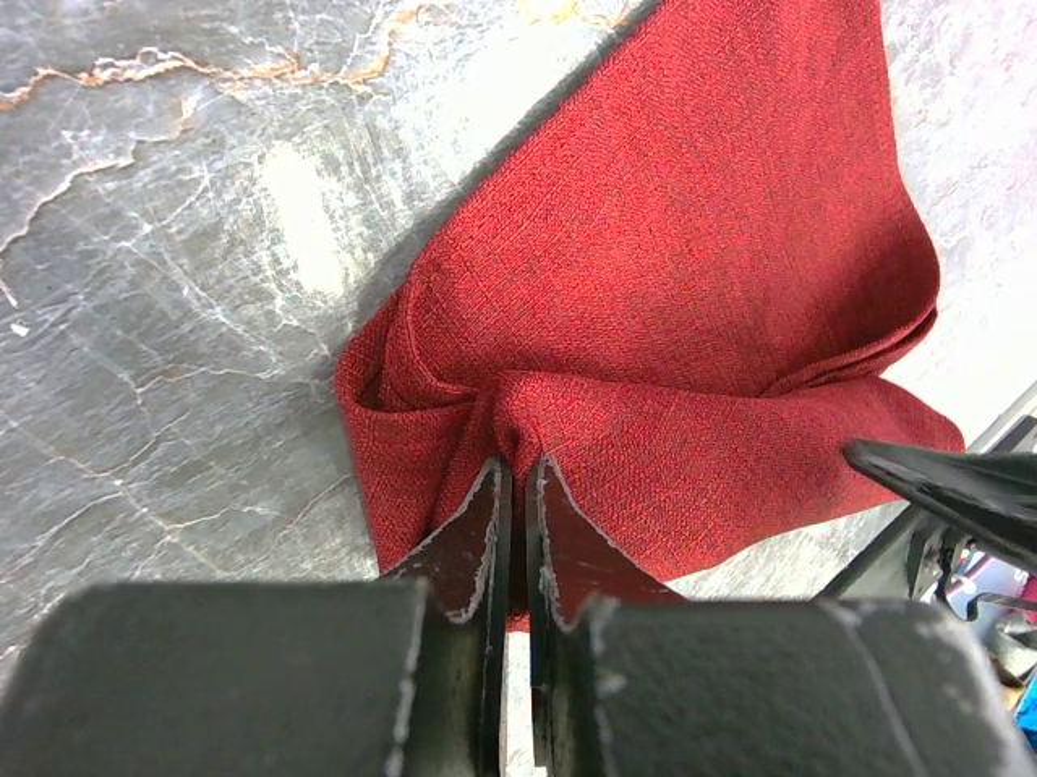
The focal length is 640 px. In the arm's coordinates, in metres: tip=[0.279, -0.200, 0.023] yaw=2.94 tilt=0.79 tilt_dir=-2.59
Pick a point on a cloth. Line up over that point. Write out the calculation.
Cloth: at (668, 303)
Going straight down, the gripper lands at: (479, 442)
Offset right in the image ~ 0.066 m
Offset up in the image ~ 0.026 m
Image right, in the arm's axes = (cos(yaw), sin(yaw)) = (cos(2.94), sin(2.94)) = (-0.980, 0.200)
Image up, in the arm's axes = (-sin(yaw), cos(yaw)) = (-0.200, -0.980)
Move = offset right * image right + offset up * image up = 0.066 * (-0.980, 0.200) + 0.026 * (-0.200, -0.980) = (-0.070, -0.012) m
Goal = tip + move = (0.279, -0.200) + (-0.070, -0.012) = (0.209, -0.212) m
Length of the move = sqrt((-0.070)**2 + (-0.012)**2) = 0.071 m
Lined up to begin with (within 0.02 m)? 0.071 >= 0.02, so no
